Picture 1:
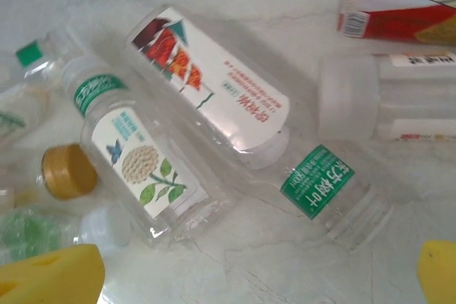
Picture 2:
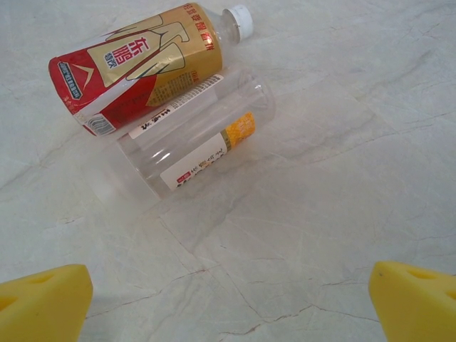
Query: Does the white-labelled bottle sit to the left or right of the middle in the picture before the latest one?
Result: right
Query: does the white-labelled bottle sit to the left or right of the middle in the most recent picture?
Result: left
